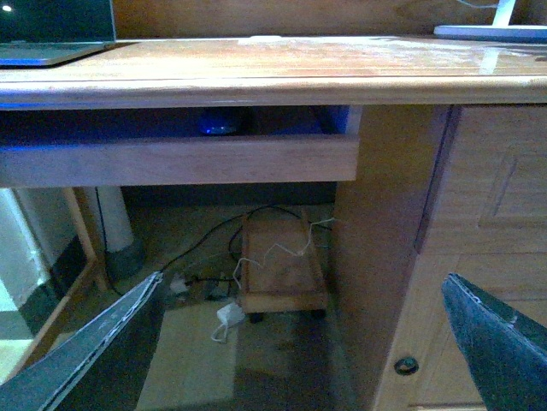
Operator: Looking at this photo, what's the depth of the cabinet at 444,248 in cm? No need to be exact. Spell it out.
Robot: Forty-four centimetres.
Operator: What's the range from the camera to the wooden dolly at 282,274 in cm? No need to be exact. Spell it out.
Robot: One hundred eleven centimetres.
Operator: depth of point 293,277
Answer in cm. No need to be exact. Spell it out.
Robot: One hundred nine centimetres.
Operator: Please determine how far apart the cabinet at 444,248 and the wooden dolly at 282,274 are. Answer in cm. No need to be exact. Spell it out.
Robot: Seventy-two centimetres.
